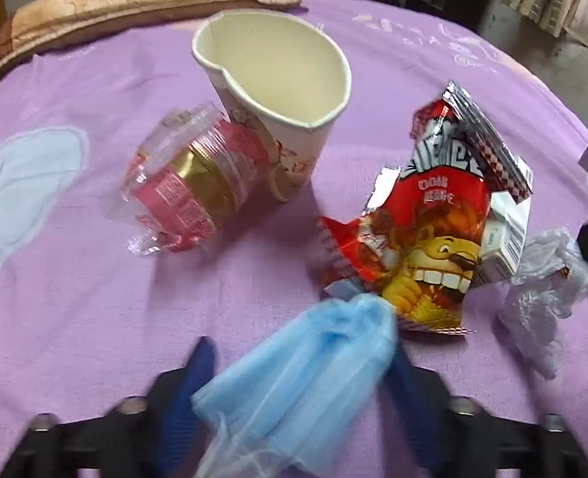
Prompt: What distance is the point at (x=191, y=258) from the camera at?
Response: about 14.9 centimetres

Prompt: What distance is the point at (x=160, y=184) from the camera at?
Response: about 11.0 centimetres

Prompt: What distance is the point at (x=125, y=464) from the camera at?
Response: about 5.0 centimetres

Prompt: What distance is the point at (x=283, y=254) from the camera at?
Response: about 15.5 centimetres

